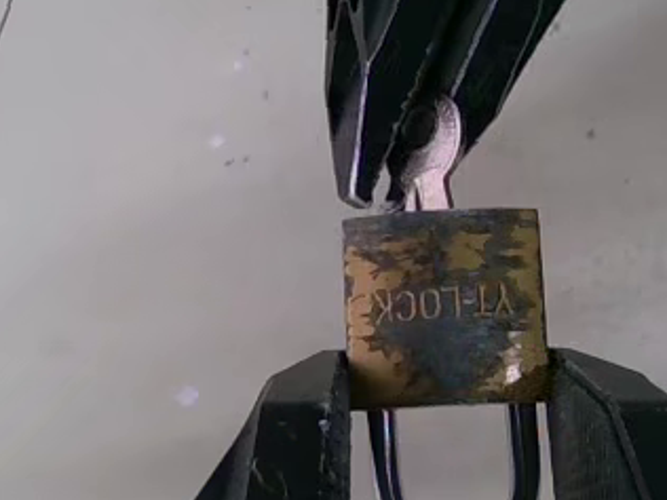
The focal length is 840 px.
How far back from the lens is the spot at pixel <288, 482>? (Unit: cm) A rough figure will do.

7

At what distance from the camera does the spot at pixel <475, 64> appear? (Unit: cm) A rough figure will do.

10

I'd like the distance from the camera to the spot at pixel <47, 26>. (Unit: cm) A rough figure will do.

33

